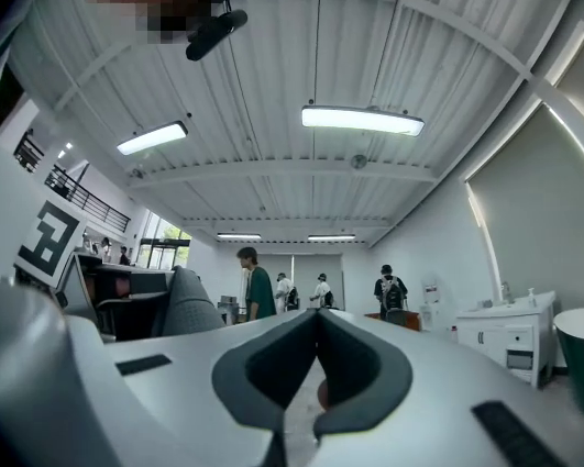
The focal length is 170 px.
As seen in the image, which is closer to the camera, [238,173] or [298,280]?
[238,173]

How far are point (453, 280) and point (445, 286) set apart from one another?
204mm

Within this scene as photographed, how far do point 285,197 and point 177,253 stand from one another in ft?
18.231

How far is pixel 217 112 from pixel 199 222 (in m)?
3.459

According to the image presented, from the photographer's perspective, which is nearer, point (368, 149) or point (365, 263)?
point (368, 149)

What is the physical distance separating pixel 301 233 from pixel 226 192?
2512 millimetres

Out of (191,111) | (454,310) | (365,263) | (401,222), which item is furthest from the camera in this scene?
(365,263)

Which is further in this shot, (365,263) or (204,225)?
(365,263)

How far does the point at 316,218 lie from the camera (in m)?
4.061

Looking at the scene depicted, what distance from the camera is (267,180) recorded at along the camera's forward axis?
9.087 feet

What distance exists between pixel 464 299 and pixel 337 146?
9.651 feet

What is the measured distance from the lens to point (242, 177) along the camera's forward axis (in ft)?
8.889

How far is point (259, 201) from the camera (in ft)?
11.298

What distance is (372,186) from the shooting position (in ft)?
8.700

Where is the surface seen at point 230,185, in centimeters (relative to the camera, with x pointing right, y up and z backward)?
(-113.6, 87.0, -293.2)

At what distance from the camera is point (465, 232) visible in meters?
1.657

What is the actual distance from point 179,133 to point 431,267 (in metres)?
4.260

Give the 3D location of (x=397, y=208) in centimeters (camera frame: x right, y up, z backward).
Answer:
(237.5, 57.4, -326.2)

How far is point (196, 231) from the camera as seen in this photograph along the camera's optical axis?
490.7 centimetres

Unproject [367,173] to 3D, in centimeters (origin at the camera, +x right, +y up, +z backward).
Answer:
(104.8, 85.6, -208.3)

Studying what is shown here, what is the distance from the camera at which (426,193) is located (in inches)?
90.36

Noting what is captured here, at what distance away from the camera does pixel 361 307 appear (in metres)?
4.791

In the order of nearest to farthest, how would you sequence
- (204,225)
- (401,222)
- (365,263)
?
1. (401,222)
2. (204,225)
3. (365,263)
